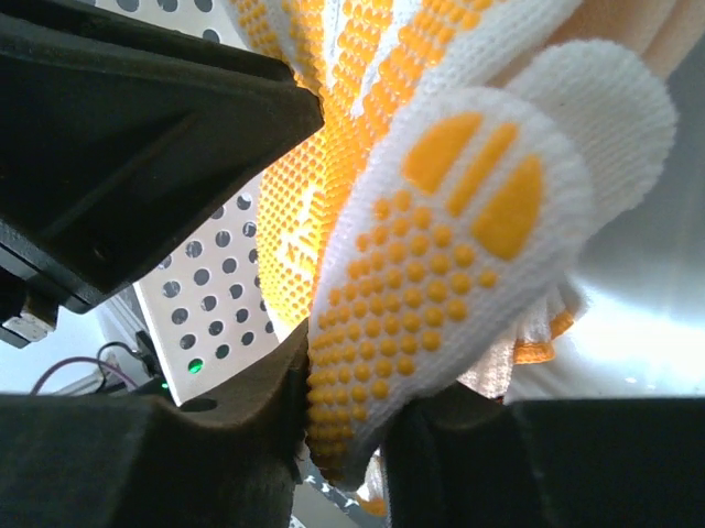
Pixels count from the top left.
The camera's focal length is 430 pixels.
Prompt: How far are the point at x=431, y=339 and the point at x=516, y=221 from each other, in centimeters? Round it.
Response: About 2 cm

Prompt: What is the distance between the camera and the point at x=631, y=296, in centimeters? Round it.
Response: About 13 cm

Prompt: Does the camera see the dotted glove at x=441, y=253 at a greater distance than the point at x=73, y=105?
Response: No

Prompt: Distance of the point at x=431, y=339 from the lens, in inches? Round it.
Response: About 3 in

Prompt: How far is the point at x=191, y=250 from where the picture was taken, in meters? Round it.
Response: About 0.21 m

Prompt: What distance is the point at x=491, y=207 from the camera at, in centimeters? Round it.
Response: About 7 cm

